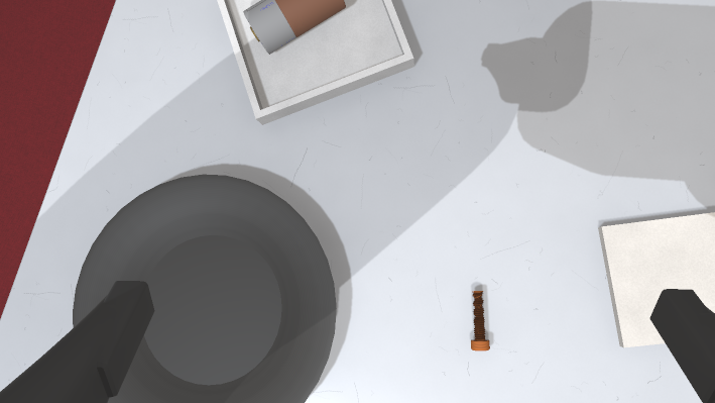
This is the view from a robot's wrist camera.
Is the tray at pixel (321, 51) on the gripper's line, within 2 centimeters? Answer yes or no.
No
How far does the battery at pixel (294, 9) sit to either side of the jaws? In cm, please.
4.2 centimeters to the left, roughly.
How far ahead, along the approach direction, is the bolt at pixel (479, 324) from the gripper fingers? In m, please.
The bolt at pixel (479, 324) is 0.119 meters ahead.
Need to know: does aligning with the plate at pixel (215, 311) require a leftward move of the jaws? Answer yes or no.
Yes
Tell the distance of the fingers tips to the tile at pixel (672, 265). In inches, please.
Something like 8.6 inches.
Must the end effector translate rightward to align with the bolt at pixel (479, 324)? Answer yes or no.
Yes
